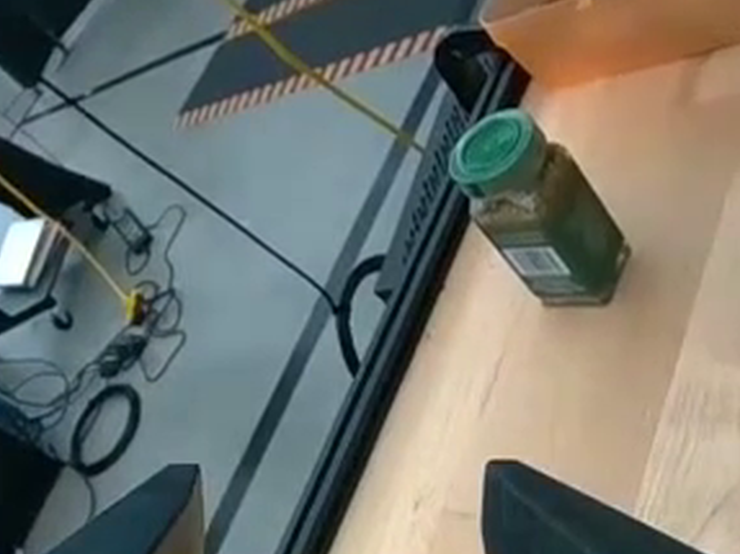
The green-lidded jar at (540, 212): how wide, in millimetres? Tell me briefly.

The real width of the green-lidded jar at (540, 212) is roughly 53 millimetres.

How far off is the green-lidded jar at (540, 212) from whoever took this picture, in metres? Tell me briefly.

The depth of the green-lidded jar at (540, 212) is 0.397 metres.

